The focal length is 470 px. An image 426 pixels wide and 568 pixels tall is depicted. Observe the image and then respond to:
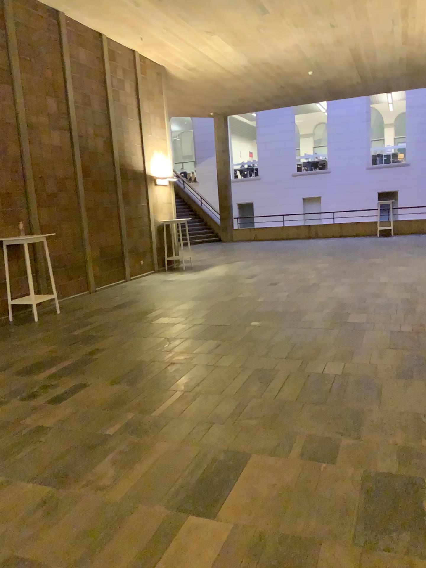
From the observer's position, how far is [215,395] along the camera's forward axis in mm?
3557

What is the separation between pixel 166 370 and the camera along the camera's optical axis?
4.16 m

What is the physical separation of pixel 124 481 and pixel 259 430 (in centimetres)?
90

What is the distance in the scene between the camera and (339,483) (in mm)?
2359

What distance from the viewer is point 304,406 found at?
129 inches

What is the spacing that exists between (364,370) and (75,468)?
2345 millimetres

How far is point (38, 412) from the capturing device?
11.3 ft

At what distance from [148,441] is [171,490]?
1.82ft

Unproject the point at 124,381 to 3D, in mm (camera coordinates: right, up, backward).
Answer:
(-738, -873, -3963)

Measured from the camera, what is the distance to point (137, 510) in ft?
7.40

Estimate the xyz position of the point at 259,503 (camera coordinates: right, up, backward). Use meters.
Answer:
(0.23, -1.07, -2.24)

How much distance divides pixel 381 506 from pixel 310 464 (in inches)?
17.8

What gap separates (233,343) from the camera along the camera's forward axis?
4.79 metres

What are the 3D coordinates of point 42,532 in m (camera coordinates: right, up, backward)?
(-0.77, -1.16, -2.14)

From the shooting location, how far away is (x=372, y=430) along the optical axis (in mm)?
2861

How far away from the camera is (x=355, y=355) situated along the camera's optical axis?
13.8 ft
